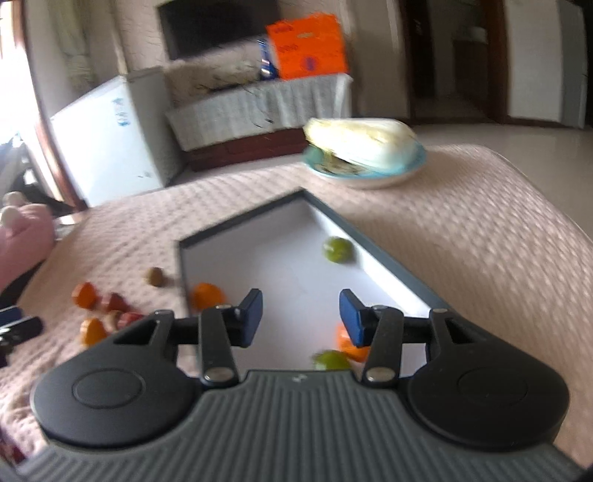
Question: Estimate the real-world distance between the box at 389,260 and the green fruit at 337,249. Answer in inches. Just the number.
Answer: 2.5

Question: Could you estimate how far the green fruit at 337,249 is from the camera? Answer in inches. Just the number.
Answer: 10.7

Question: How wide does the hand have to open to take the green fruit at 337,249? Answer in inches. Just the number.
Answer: 1.3

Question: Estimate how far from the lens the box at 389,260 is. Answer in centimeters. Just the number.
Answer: 22.2

